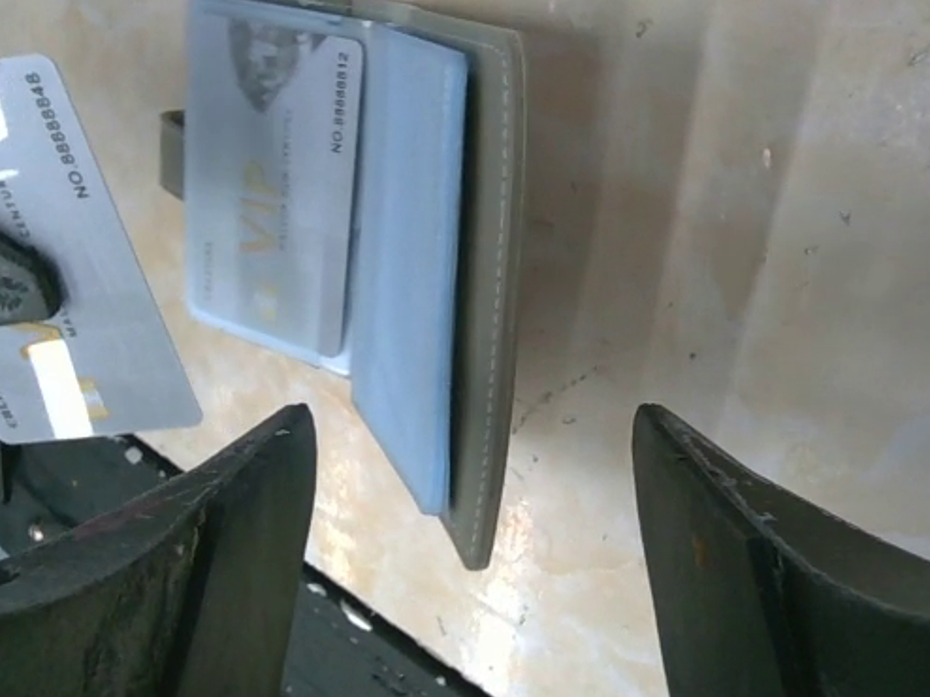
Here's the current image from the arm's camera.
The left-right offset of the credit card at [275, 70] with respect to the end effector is 2 inches left.
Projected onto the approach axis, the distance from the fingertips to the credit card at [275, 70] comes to 4 inches.
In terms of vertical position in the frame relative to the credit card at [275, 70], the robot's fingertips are further down.
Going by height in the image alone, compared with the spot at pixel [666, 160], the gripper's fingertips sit lower.
